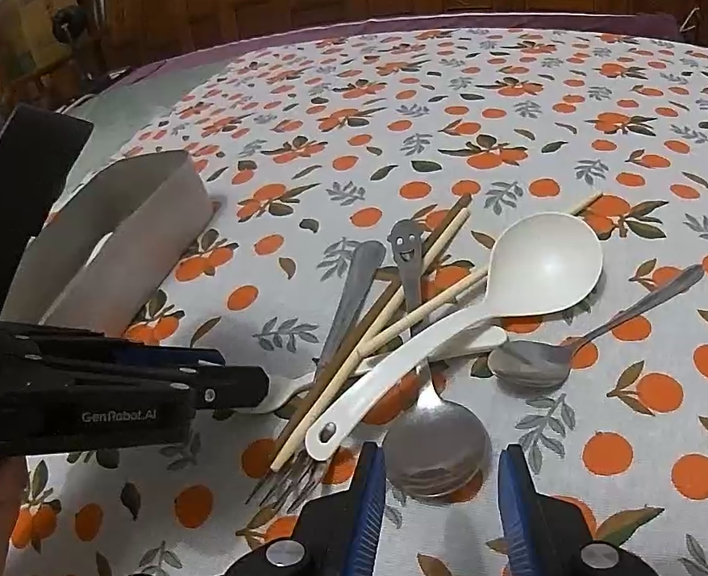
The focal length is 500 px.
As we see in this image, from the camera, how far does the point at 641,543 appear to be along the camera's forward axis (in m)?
0.14

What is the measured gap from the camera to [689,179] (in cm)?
28.2

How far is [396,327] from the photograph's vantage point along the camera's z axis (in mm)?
236

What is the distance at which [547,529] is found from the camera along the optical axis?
8.2cm

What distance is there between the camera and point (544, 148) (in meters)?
0.34

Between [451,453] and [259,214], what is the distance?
0.25 meters

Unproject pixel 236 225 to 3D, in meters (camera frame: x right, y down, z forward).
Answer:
(-0.088, -0.047, 0.362)

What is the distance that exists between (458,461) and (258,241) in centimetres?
21.8

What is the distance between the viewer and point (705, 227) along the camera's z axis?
24.6 centimetres

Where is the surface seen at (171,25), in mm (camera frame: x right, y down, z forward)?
(-725, -991, 1606)

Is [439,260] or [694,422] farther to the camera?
[439,260]

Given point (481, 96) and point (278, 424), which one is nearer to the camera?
point (278, 424)

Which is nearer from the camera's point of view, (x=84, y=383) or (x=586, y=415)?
(x=84, y=383)

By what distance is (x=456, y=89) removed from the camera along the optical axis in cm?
45.8

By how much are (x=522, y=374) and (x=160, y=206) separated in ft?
0.86

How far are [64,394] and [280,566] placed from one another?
0.295ft

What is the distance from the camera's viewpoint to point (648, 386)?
186 millimetres

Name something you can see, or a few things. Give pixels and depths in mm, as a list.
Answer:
- large metal spoon (436, 439): 182 mm
